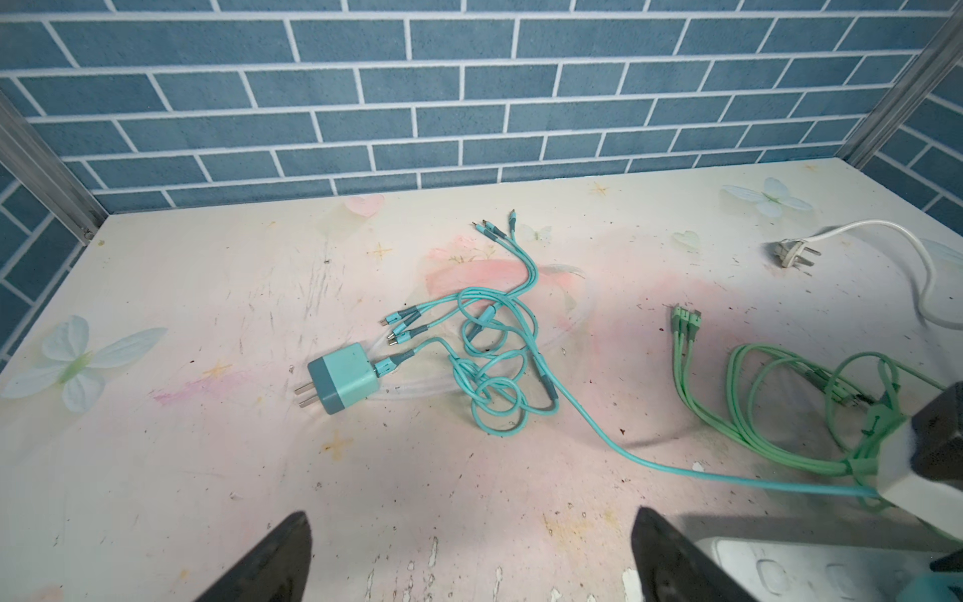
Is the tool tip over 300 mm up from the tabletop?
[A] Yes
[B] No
B
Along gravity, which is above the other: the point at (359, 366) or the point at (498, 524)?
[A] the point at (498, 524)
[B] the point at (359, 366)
B
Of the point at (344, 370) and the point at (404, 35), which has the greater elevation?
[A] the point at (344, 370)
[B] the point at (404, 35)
B
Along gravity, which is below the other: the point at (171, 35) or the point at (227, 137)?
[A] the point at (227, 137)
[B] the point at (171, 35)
A
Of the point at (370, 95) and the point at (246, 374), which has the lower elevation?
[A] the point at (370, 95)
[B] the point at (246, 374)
B
